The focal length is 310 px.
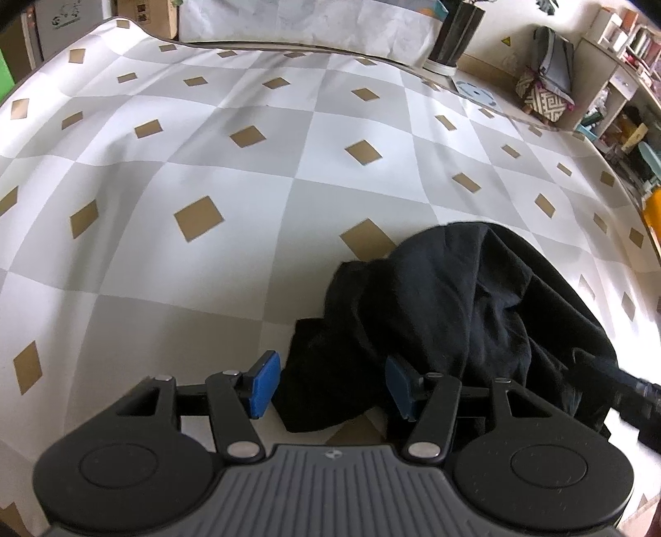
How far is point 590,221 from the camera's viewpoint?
44.5 cm

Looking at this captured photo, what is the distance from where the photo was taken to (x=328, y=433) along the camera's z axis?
210mm

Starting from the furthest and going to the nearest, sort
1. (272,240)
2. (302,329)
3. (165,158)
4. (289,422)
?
(165,158) > (272,240) > (302,329) > (289,422)

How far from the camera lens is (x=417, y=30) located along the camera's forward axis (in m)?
1.015

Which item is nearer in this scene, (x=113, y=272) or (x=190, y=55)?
(x=113, y=272)

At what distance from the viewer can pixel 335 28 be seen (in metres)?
1.033

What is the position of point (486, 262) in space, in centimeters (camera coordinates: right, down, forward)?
(12.5, -2.0, 23.0)

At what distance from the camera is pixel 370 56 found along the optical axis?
1.174 metres

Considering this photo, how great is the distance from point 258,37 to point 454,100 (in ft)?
3.435

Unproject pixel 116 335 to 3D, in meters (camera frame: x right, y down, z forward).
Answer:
(-0.184, 0.041, 0.212)

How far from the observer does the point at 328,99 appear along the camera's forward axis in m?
0.464

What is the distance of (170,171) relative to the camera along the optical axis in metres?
0.310

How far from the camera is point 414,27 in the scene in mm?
1003

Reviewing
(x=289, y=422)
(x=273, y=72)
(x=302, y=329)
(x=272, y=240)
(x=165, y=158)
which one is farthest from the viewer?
(x=273, y=72)

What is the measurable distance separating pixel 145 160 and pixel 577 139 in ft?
3.412

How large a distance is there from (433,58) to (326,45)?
537mm

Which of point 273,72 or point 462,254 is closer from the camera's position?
point 462,254

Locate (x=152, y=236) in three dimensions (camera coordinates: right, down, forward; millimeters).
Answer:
(-175, -49, 260)

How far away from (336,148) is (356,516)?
1.408ft

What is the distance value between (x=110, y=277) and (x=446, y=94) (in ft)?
2.550

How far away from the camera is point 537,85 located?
1147 mm

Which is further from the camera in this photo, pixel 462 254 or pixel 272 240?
pixel 272 240

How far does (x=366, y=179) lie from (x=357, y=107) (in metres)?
0.191
